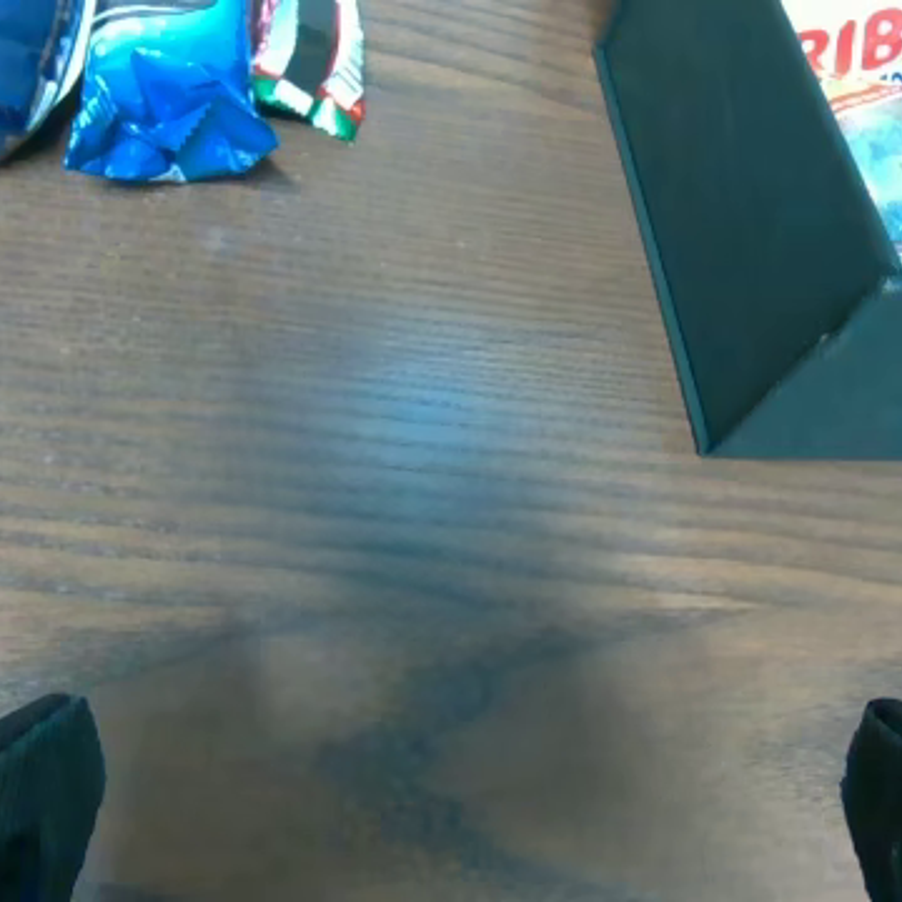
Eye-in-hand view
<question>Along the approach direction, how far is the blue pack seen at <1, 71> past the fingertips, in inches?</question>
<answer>~6.1 inches</answer>
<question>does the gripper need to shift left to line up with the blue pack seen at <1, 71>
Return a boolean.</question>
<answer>true</answer>
